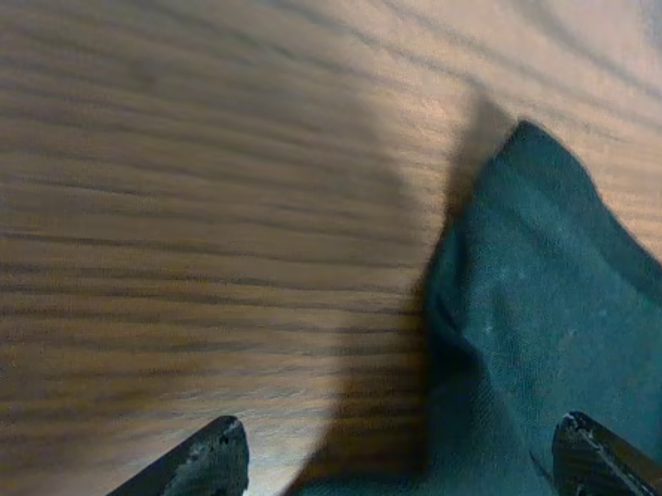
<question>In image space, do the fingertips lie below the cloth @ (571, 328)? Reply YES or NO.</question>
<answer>YES</answer>
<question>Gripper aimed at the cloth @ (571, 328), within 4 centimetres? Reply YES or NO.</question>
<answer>NO</answer>
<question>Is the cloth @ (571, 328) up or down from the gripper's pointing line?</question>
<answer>down</answer>
